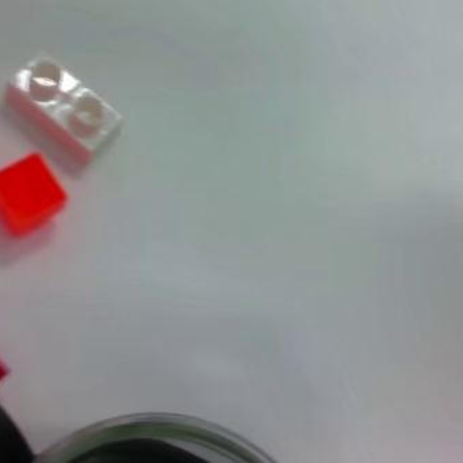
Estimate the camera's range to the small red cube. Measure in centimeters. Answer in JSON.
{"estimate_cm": 21.7}
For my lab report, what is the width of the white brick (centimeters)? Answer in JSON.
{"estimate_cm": 1.7}
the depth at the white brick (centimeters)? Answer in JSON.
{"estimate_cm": 23.4}
